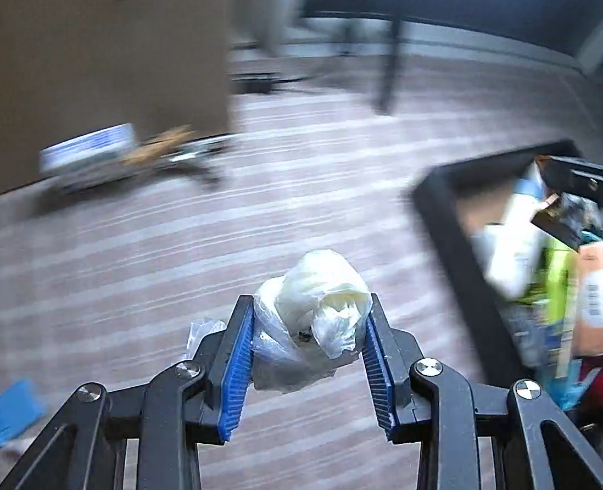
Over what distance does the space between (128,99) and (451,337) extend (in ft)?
1.20

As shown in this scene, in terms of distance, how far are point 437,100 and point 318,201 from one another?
0.812 ft

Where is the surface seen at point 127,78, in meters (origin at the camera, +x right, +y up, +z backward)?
(-0.144, 0.132, -0.225)

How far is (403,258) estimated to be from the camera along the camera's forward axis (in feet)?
1.04

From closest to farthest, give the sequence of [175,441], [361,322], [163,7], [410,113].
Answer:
[175,441]
[361,322]
[163,7]
[410,113]

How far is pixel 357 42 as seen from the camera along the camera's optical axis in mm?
423

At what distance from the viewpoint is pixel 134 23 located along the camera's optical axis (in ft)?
0.62

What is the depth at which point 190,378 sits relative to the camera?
7.7 cm

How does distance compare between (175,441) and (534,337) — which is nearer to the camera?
(175,441)

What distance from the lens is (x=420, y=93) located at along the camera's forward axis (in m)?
0.41

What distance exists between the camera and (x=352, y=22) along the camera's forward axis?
1.407ft

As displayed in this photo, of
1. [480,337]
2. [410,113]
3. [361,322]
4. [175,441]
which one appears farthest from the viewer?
[410,113]

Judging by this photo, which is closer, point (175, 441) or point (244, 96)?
point (175, 441)

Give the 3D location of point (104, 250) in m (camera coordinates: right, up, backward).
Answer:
(-0.178, -0.009, -0.269)

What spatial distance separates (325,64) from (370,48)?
0.300 ft

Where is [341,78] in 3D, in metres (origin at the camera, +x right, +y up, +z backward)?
(0.051, 0.209, -0.388)

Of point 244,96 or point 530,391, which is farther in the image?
point 244,96

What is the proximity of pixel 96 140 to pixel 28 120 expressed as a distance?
81mm

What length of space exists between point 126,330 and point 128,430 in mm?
213

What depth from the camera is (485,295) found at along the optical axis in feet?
0.85

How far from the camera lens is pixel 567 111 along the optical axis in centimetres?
49.3

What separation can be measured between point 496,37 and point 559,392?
615mm

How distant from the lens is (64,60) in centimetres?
18.8
